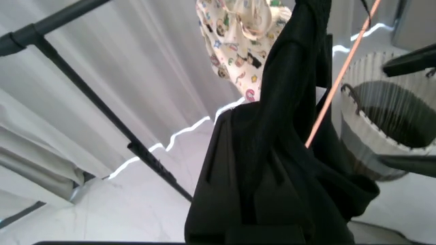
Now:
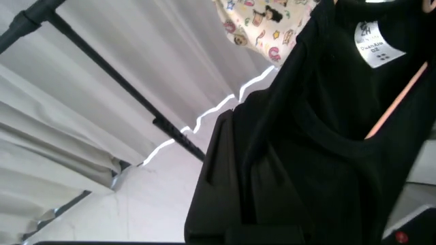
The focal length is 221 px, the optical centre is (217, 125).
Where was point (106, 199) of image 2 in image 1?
[63, 213]
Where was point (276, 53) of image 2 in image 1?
[252, 95]
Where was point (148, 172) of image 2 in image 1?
[113, 186]
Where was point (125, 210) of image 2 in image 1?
[83, 226]
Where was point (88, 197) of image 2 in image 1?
[40, 208]
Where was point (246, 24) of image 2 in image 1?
[229, 64]
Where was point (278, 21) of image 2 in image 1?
[257, 67]
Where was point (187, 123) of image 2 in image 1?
[160, 140]
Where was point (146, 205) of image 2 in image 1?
[107, 222]
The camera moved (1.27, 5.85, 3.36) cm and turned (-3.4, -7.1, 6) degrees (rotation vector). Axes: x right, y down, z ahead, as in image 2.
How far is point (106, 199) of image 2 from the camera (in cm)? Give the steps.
Match in image 1: (63, 213)
Lens distortion: small
With the camera's turn undone = (63, 213) rotated by (3.4, 7.1, -6) degrees = (112, 205)
Parallax in x = 112 - 106 = 6 px, too small to triangulate
Depth by eye ≈ 170.8 cm
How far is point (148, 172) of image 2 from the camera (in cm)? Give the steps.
Match in image 1: (113, 186)
Lens distortion: small
With the camera's turn undone = (113, 186) rotated by (3.4, 7.1, -6) degrees = (152, 178)
Parallax in y = 178 - 172 = 6 px, too small to triangulate
Depth by eye ≈ 165.7 cm
